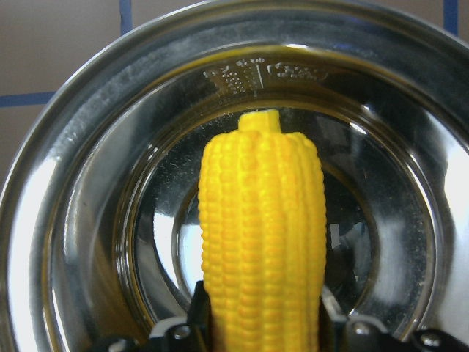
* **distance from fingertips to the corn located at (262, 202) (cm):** 5.6
